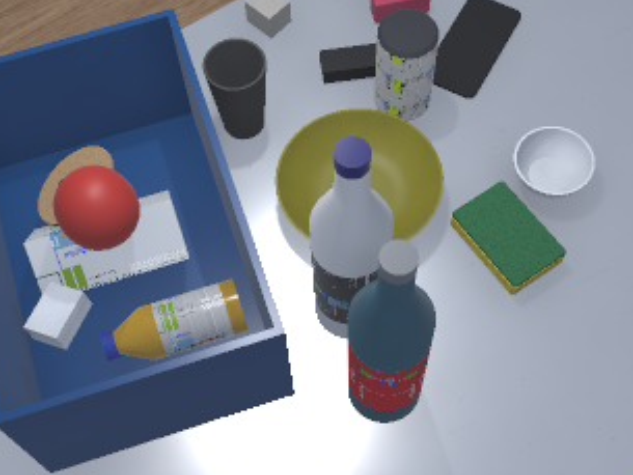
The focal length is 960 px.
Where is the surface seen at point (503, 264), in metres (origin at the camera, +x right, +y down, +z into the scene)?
(0.198, 0.029, 1.021)

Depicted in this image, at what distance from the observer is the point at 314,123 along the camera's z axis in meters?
1.097

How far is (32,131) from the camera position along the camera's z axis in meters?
1.086

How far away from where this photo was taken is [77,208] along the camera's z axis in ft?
2.879

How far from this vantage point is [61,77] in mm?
1028

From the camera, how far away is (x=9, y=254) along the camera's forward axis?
1.069 m

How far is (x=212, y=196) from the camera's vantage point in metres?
1.097

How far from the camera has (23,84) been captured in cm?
101.8

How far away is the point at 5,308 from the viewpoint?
96.1cm

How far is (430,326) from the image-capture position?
80.8cm

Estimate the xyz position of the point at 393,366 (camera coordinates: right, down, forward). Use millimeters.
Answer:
(66, 111, 821)
